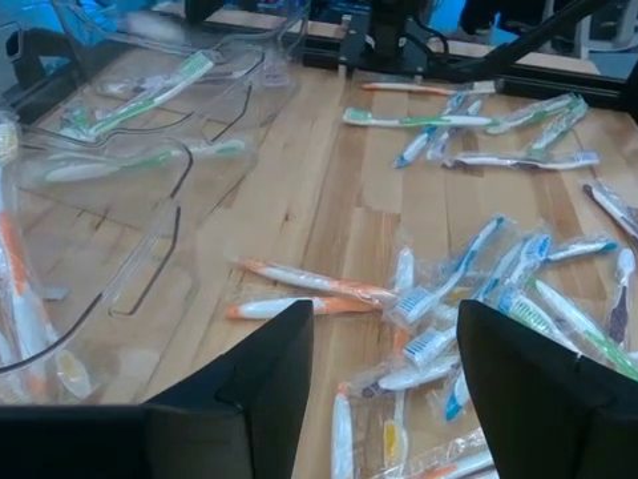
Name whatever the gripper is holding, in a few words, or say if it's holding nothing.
Nothing
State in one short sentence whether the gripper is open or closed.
The gripper is open.
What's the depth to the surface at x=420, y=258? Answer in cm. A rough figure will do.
In camera coordinates, the surface at x=420, y=258 has a depth of 36 cm.
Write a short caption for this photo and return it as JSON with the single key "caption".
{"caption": "Individually wrapped toothbrushes scattered on a wooden tabletop beside clear plastic containers"}
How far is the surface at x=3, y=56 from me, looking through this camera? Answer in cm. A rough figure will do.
From the lens, the surface at x=3, y=56 is about 50 cm away.
